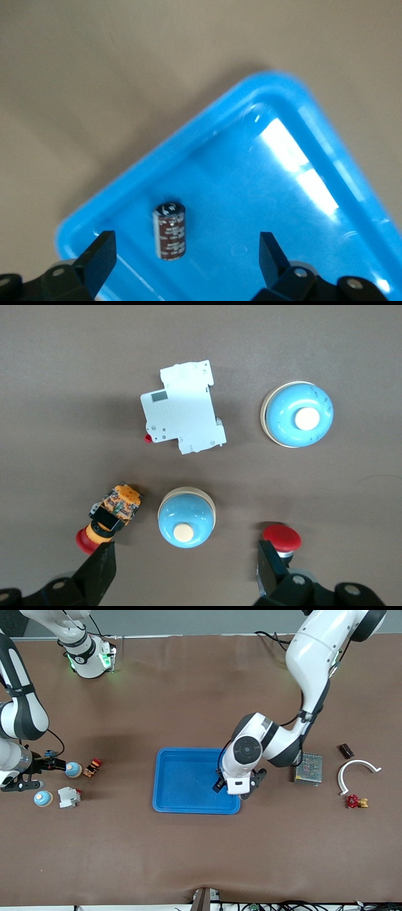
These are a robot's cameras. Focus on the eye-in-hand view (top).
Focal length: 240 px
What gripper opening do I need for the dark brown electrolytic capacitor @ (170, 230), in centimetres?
2.8 centimetres.

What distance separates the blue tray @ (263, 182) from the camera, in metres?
0.224 metres.

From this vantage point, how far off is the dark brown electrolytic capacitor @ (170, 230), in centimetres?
21.3 centimetres.

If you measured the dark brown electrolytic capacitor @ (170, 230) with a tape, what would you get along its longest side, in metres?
0.052 metres.

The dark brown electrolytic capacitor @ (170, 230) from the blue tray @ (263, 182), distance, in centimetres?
9.4 centimetres.

